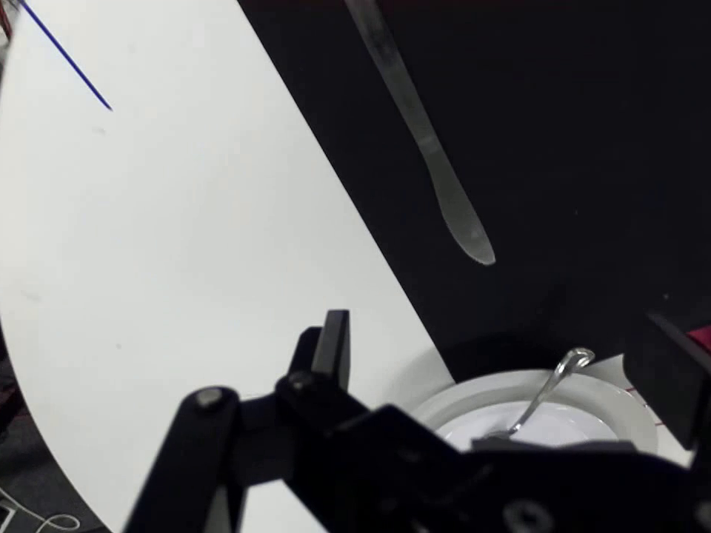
Query: which one is more distant the silver knife near x=432, y=141 or the fork near x=549, y=384
Result: fork
Query: What distance separates the point at x=266, y=237 from the camera (centimeters)? Leave out the unit.
Result: 37.6
Query: How far does the camera sit from the point at x=161, y=427 (centimeters)? Leave out the unit.
Result: 48.2
Query: Tell me the distance from the viewpoint to the point at x=519, y=46. (in centimeters) Leave out the unit.
Result: 29.6
Query: What is the distance between the camera and the point at x=235, y=294 (centimeters)? Leave out the unit.
Result: 40.2
Query: From where the camera stands, is the point at x=528, y=95 or the point at x=115, y=243 closer?
Result: point at x=528, y=95
Query: what depth is the point at x=176, y=397 at
(in centimeters) Leave out the unit.
Result: 46.1
